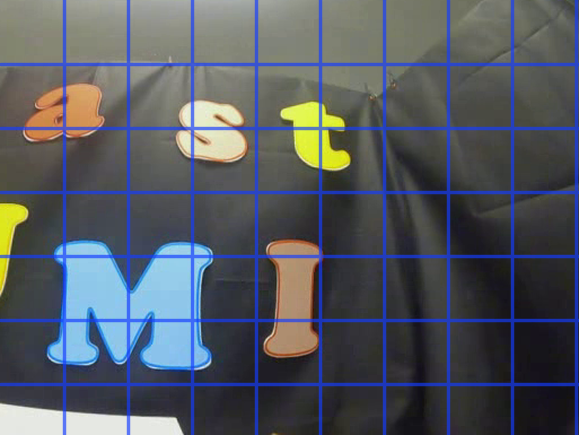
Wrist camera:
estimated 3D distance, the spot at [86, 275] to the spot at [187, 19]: 1.608 meters
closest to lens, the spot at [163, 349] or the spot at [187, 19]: the spot at [163, 349]
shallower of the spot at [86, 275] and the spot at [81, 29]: the spot at [86, 275]
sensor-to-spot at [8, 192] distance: 0.697 meters
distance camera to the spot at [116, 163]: 0.804 meters
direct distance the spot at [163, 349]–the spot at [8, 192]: 0.572 meters
